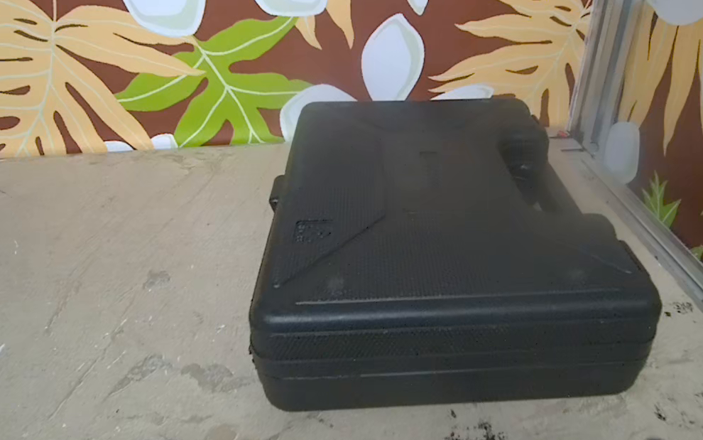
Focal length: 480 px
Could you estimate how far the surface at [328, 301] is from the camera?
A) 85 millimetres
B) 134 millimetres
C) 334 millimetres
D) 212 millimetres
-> D)
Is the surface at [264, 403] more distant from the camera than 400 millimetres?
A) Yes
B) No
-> B)
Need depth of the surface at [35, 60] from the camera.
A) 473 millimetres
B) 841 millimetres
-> A)
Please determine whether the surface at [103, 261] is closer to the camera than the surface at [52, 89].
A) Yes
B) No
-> A)
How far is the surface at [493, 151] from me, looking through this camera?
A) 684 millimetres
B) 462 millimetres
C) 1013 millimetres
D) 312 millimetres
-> D)
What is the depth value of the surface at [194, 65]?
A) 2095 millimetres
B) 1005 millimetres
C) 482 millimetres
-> C)
